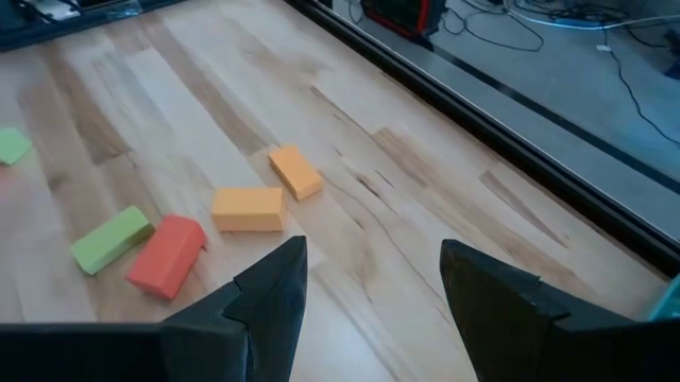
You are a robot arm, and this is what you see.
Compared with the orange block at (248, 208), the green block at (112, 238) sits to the left in the photo.
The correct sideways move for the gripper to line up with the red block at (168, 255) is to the left.
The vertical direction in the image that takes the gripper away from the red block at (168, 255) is up.
